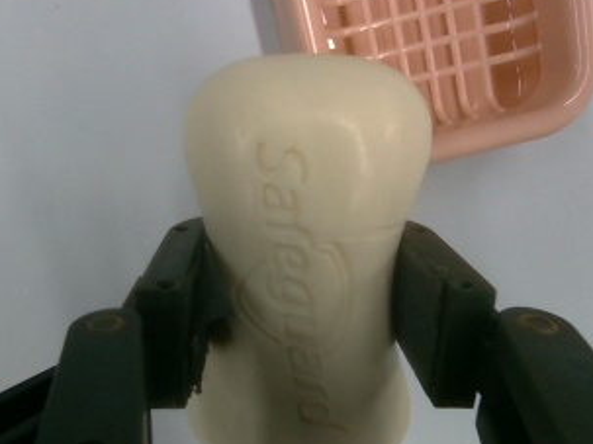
How much distance separates the camera from the spot at (519, 362) in cm? -> 6.4
How much distance separates the camera from the cream soap bar seen at (310, 270) in cm? -> 8.2
How much distance separates the camera from the pink dish seen at (468, 65) in cm? -> 15.2
How much distance separates the camera from the spot at (568, 42) in cm? -> 14.3
How much distance separates the camera from the spot at (556, 114) in cm? -> 14.4
